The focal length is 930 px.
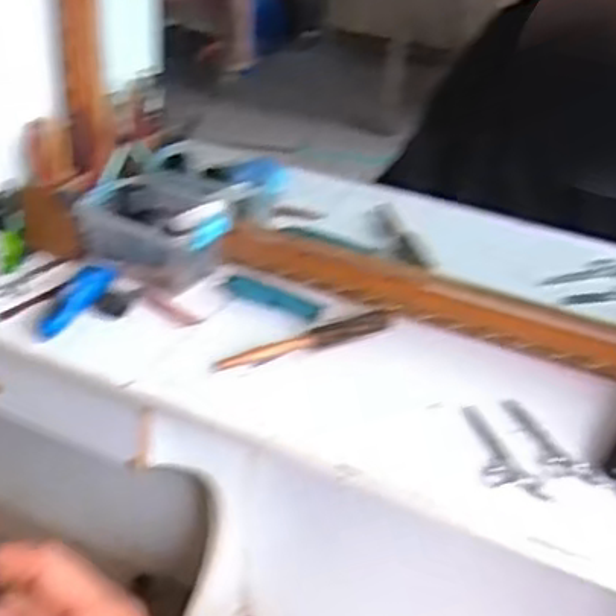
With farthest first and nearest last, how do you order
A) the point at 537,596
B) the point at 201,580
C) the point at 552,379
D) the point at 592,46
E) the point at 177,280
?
the point at 592,46
the point at 201,580
the point at 537,596
the point at 177,280
the point at 552,379

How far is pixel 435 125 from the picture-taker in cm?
206.6

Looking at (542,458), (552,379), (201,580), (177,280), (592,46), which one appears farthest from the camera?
(592,46)

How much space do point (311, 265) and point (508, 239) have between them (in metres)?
0.36

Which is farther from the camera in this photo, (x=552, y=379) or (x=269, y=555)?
(x=269, y=555)

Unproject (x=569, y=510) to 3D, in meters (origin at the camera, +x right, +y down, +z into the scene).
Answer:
(0.275, 0.214, 0.991)

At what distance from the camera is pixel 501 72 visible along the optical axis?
1.97 meters

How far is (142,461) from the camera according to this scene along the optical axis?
1189 mm

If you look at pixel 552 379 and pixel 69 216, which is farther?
pixel 69 216

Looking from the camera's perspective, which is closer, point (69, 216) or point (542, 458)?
point (542, 458)

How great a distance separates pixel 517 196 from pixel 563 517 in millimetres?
1189

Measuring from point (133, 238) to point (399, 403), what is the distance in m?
0.44

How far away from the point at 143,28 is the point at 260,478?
0.78 m

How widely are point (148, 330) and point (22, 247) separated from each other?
0.26m

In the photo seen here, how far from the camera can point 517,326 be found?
1.24 meters

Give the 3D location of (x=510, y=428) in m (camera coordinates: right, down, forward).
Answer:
(0.235, 0.141, 1.095)

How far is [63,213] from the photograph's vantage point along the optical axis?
1.35m

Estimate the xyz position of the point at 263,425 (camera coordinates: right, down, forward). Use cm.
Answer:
(-5.2, 13.7, 107.6)

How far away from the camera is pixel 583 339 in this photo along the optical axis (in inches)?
47.82

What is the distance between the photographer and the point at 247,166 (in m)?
1.55

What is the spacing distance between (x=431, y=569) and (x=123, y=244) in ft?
2.49

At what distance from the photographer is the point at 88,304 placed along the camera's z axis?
49.42 inches

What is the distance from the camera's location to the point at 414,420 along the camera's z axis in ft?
3.58
